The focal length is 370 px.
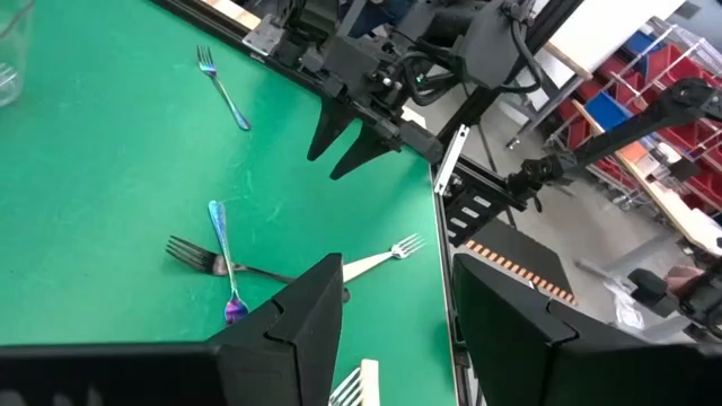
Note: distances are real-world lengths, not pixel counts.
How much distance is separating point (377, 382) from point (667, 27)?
4.893 meters

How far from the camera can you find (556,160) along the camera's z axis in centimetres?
78.0

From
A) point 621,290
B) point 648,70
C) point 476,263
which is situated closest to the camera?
point 476,263

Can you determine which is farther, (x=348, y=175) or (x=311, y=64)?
(x=311, y=64)

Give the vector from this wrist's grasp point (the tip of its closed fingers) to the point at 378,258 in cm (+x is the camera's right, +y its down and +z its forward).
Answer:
(0.8, 5.2, 38.8)

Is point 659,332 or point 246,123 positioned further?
point 659,332

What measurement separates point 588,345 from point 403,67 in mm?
304

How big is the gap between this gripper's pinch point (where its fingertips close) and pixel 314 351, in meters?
0.046

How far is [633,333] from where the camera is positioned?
2.703 meters

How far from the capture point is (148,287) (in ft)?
1.062

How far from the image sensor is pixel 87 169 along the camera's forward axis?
364mm

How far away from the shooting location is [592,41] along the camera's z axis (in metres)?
3.557

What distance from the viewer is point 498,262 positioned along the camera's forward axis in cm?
232.8

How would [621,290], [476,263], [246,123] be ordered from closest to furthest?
[476,263] → [246,123] → [621,290]

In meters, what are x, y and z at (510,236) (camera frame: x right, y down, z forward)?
(1.062, 0.217, 2.660)

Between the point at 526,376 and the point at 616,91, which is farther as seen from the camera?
the point at 616,91

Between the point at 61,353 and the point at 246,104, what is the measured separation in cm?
58.6

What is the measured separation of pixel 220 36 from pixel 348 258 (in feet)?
1.563

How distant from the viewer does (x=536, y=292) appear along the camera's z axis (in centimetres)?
7.8

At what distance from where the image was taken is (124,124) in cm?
42.5

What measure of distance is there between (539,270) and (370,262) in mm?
2438

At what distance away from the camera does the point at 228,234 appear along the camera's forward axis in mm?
403

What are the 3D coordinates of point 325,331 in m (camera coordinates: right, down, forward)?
(-0.008, 0.026, 0.077)

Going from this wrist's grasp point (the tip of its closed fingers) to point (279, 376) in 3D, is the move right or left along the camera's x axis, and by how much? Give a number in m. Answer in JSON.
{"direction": "left", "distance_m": 0.022}

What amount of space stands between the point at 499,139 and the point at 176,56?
3719mm

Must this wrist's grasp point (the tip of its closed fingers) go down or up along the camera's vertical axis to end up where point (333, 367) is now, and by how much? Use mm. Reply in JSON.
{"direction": "down", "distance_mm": 20}

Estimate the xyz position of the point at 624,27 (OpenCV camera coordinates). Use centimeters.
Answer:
(250.9, -173.0, 349.5)
